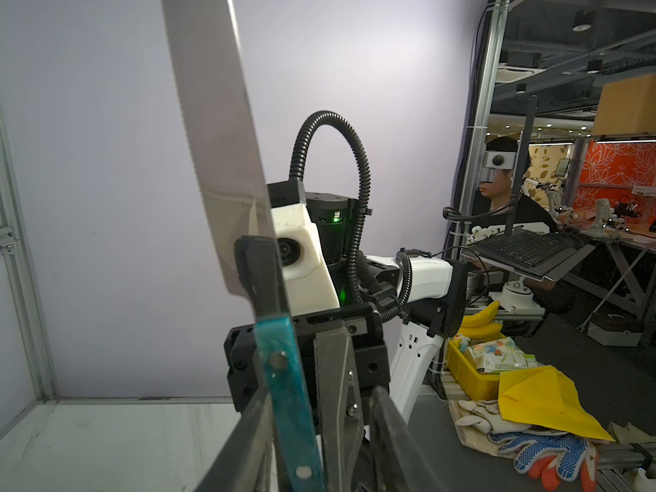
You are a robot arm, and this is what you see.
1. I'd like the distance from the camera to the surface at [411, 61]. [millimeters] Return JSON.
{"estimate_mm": 621}
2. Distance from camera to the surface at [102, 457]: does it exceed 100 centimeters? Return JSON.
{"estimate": false}
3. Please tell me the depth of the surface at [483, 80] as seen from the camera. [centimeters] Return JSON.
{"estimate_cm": 63}
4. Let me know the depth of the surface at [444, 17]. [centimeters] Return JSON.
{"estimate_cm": 60}
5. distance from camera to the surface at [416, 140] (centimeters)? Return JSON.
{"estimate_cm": 67}
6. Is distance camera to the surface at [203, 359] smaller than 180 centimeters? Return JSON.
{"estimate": true}
